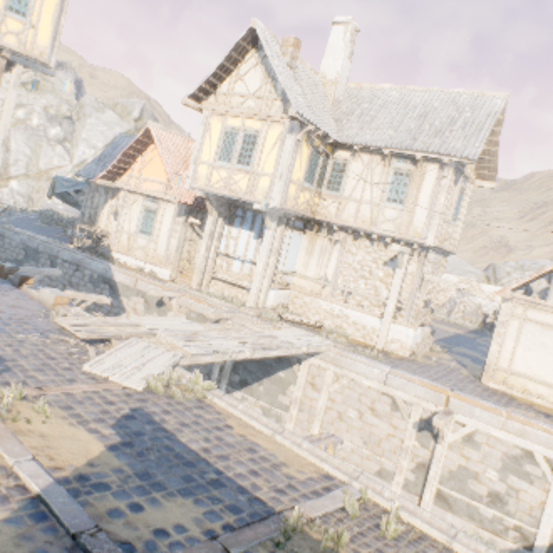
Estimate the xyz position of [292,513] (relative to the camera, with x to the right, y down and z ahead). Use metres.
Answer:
(0.18, 2.88, 6.84)

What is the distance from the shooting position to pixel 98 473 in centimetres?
649

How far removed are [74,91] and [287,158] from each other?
152ft

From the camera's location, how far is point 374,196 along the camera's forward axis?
64.7ft

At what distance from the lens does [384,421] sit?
53.0 ft

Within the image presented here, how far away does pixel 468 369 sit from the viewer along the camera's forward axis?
2021 centimetres

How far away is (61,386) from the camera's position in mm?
8687

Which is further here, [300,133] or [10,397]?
[300,133]

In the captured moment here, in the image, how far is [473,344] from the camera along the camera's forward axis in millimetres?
27747

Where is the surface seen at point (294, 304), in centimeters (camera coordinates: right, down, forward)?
(66, 103, 2159)

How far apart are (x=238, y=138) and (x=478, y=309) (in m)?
23.3

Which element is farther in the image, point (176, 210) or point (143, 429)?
point (176, 210)

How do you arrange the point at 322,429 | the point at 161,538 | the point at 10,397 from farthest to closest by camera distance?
the point at 322,429 → the point at 10,397 → the point at 161,538

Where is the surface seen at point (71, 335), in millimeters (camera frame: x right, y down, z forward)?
(-4457, 1253, 11483)

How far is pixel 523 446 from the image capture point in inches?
562

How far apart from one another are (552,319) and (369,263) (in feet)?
20.3

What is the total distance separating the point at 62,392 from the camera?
8455 millimetres

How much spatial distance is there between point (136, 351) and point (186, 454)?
388cm

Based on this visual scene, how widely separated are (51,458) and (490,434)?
39.0ft

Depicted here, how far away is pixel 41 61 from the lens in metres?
17.8

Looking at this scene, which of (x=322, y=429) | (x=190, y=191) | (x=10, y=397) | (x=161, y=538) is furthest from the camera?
(x=190, y=191)

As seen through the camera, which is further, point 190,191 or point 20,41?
point 190,191

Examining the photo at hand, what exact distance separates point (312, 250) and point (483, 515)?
10.6 meters
